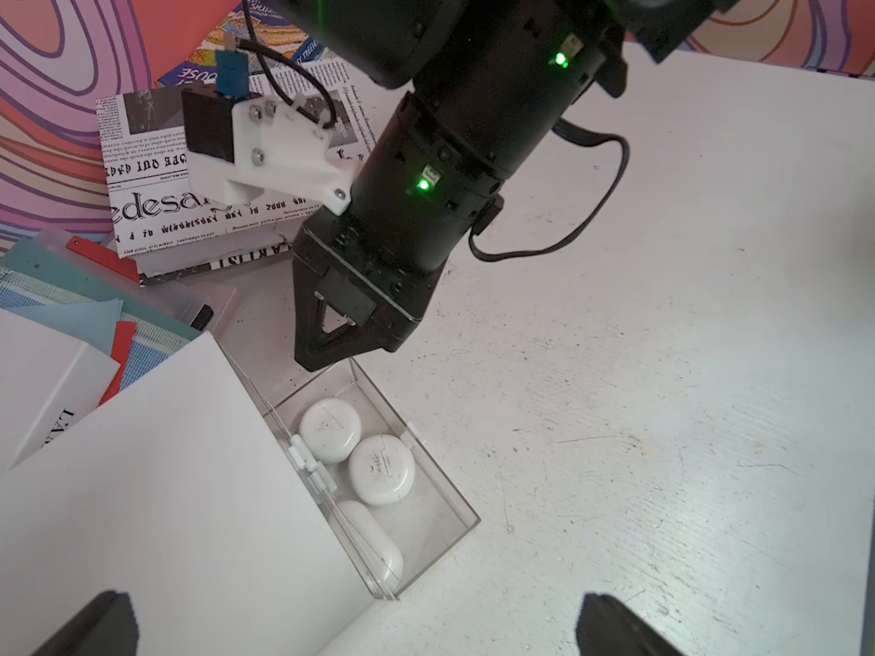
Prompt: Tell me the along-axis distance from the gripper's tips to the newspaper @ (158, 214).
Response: 33.5 centimeters.

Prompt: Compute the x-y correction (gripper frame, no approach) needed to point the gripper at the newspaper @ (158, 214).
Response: Left by 19.0 centimeters; up by 3.6 centimeters.

